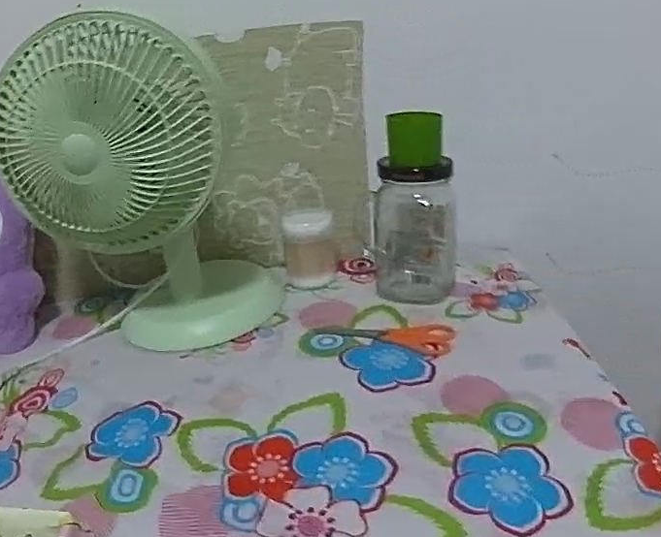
What depth does the camera see point (329, 361) at? I need it in m. -> About 0.506 meters.
Does point (529, 228) appear deeper in the image than point (120, 145)? -> Yes.
Give the 3D distance separating point (529, 228) and point (166, 179). I need it in m. -> About 0.458 meters.
